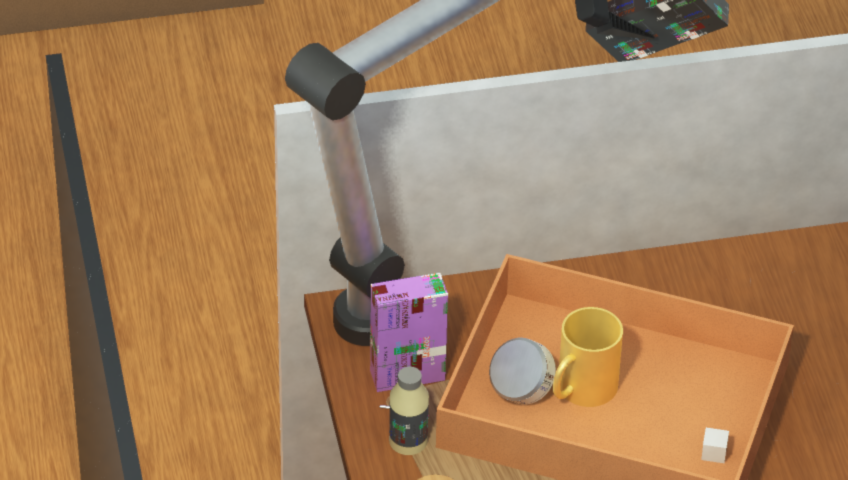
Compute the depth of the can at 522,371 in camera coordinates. approx. 4.42 m
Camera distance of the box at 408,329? approx. 4.40 m
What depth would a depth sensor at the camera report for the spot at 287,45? approx. 6.09 m
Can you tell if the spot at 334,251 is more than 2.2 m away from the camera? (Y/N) Y
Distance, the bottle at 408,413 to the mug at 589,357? approx. 0.25 m
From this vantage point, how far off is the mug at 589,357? approx. 4.39 m
